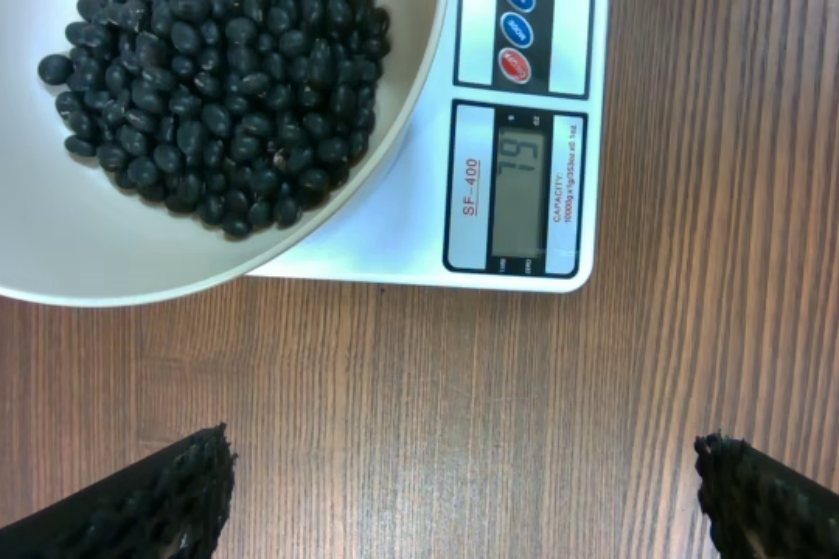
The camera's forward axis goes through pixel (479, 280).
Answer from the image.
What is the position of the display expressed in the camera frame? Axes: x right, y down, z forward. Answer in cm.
(1.5, -1.5, 20.3)
